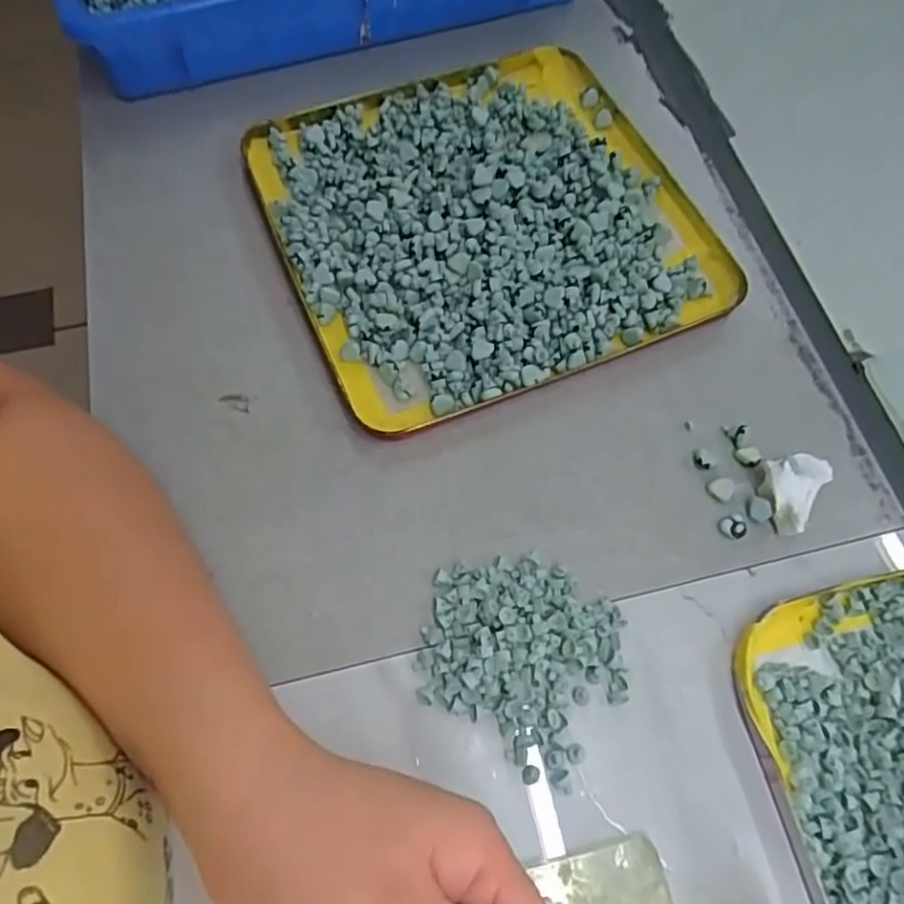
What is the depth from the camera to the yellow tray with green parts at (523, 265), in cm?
40.9
